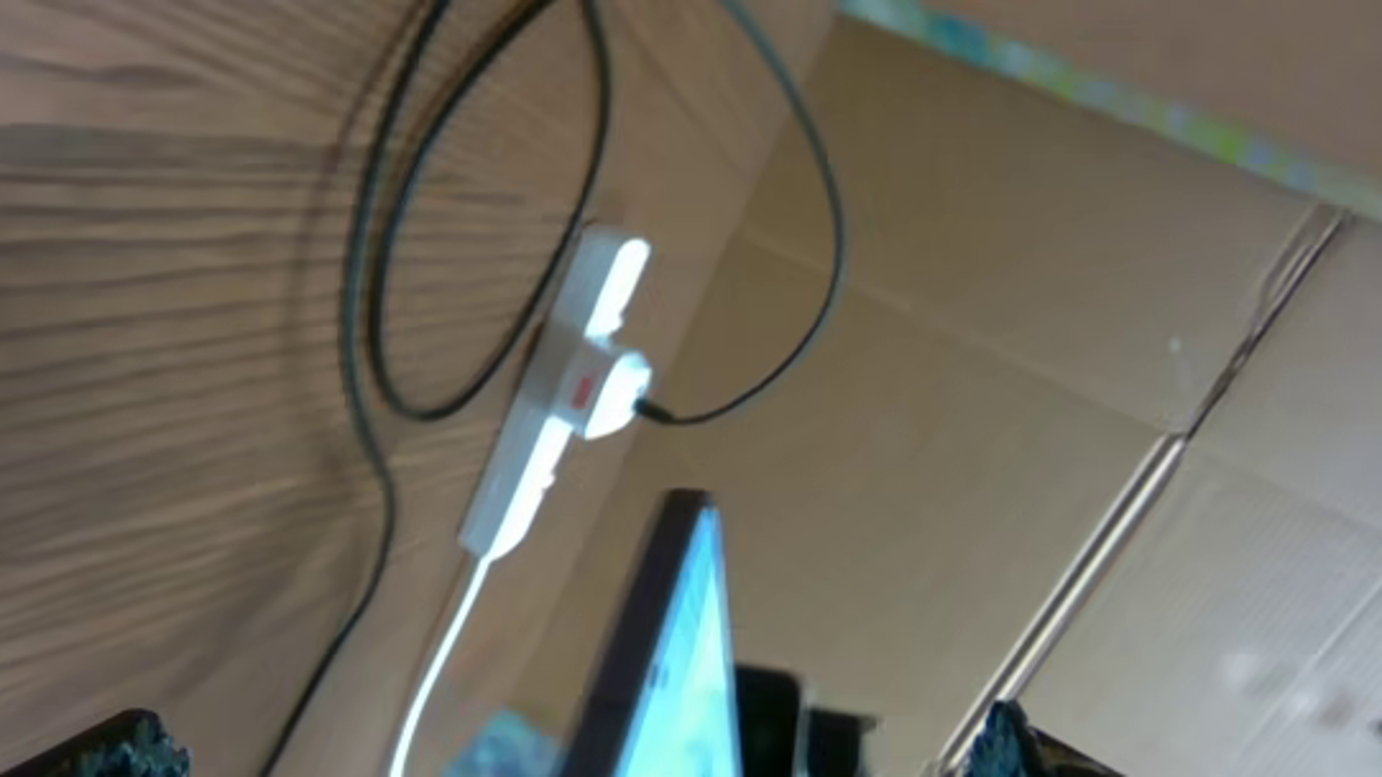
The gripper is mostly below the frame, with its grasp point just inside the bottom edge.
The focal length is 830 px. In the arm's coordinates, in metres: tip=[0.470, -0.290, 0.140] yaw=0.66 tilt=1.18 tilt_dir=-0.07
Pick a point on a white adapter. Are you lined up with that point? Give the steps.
White adapter: at (586, 382)
Going straight down, the gripper lands: left of the image
Error right in the image ≈ 0.193 m
Error up in the image ≈ -0.280 m
Image right, in the arm's axes = (cos(yaw), sin(yaw)) = (cos(0.66), sin(0.66)) = (0.790, 0.613)
Image up, in the arm's axes = (-sin(yaw), cos(yaw)) = (-0.613, 0.790)
Move = error right · image right + error up · image up = 0.193 · (0.790, 0.613) + (-0.280) · (-0.613, 0.790) = (0.324, -0.103) m
Target = tip + move = (0.470, -0.290) + (0.324, -0.103) = (0.794, -0.393) m
Distance to move = √(0.324² + (-0.103)²) = 0.340 m
Lined up (within 0.02 m)? 0.340 ≥ 0.02, so no
